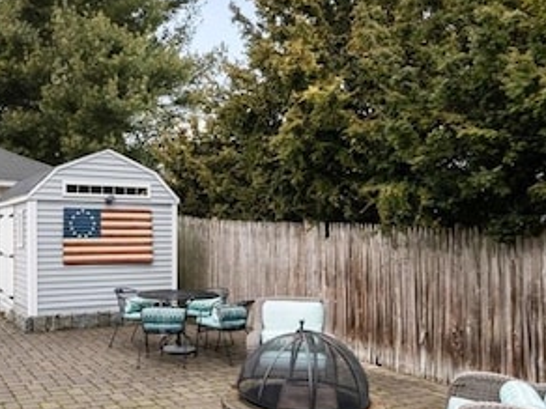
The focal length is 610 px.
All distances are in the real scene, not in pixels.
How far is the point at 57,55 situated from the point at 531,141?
15.3 meters

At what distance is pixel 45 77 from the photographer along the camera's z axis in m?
18.1

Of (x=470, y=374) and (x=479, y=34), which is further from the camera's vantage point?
(x=479, y=34)

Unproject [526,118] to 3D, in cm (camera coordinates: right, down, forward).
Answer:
(207, -73, 538)

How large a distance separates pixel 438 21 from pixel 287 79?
1.99m

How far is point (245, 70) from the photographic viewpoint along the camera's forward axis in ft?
30.3

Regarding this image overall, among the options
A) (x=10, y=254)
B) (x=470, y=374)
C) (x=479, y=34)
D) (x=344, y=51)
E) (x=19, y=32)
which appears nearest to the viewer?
(x=470, y=374)

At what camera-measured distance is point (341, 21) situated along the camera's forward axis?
363 inches

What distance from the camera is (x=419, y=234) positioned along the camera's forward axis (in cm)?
694

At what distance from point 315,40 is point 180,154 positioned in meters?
4.29

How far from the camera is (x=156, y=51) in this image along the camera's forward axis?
59.5 feet

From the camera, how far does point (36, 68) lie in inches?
695

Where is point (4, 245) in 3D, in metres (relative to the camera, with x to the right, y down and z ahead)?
(-4.87, 0.75, 10.46)

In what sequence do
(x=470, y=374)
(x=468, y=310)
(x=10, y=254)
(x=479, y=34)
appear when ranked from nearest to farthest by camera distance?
1. (x=470, y=374)
2. (x=479, y=34)
3. (x=468, y=310)
4. (x=10, y=254)

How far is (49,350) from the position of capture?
25.1 feet

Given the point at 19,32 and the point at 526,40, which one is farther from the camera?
the point at 19,32

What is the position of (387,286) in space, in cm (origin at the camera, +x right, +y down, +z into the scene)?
(129, 94, 735)

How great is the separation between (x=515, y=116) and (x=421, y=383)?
2946mm

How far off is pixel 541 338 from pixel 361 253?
7.76 ft

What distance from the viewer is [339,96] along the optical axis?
7534 mm

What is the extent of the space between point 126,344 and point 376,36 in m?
5.13

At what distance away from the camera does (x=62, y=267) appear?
9.16 metres

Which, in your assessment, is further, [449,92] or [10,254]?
[10,254]
